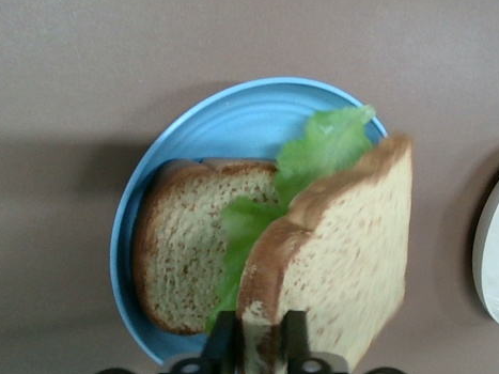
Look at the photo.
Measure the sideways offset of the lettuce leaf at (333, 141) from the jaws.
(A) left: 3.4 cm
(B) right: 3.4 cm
B
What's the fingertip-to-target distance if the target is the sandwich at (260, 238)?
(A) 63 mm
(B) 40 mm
B
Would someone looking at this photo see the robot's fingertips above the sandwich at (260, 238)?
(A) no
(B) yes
A
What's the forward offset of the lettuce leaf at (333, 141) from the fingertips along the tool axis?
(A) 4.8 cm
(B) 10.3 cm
A
